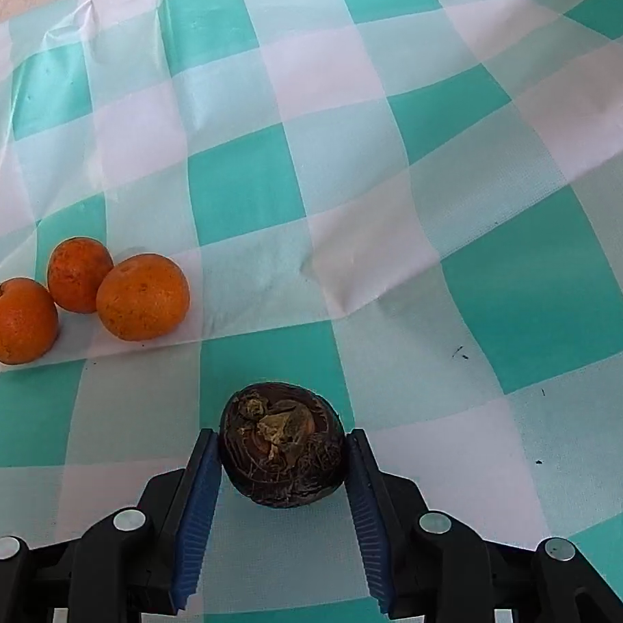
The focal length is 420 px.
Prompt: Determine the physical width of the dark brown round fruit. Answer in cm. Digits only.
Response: 3.4

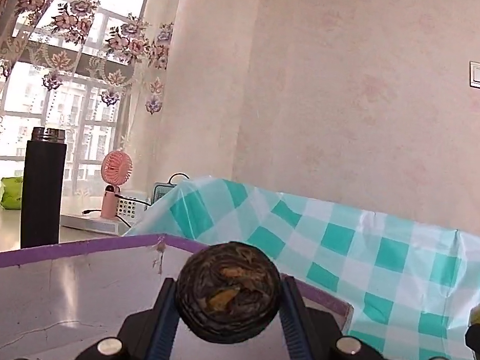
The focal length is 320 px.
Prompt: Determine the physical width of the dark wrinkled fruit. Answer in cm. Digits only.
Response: 3.8

